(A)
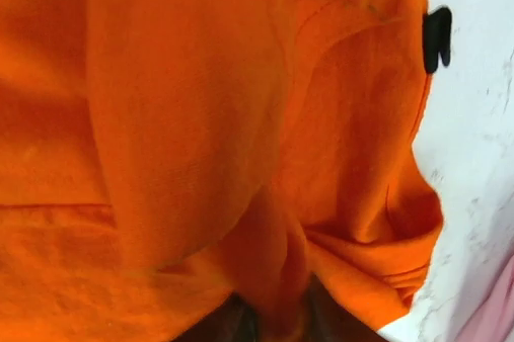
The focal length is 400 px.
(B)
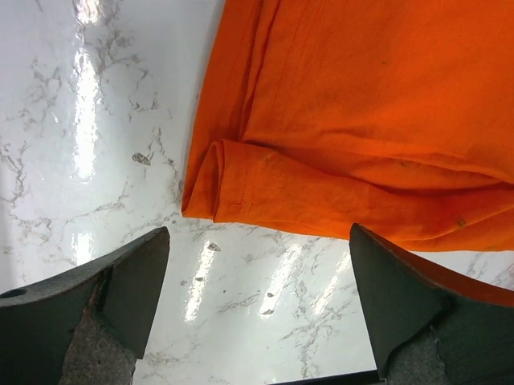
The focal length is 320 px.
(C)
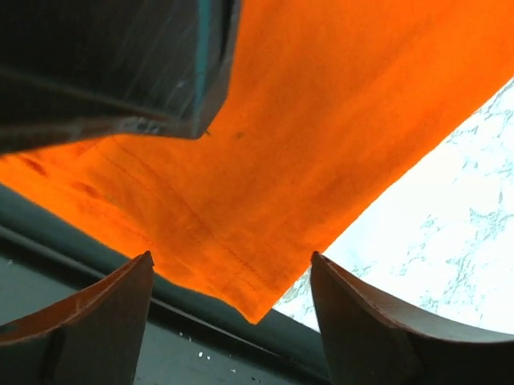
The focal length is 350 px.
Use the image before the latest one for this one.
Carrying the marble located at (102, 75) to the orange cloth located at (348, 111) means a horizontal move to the right in the frame.
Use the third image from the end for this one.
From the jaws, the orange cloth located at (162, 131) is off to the left as seen in the photo.
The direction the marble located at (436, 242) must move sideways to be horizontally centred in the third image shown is left.
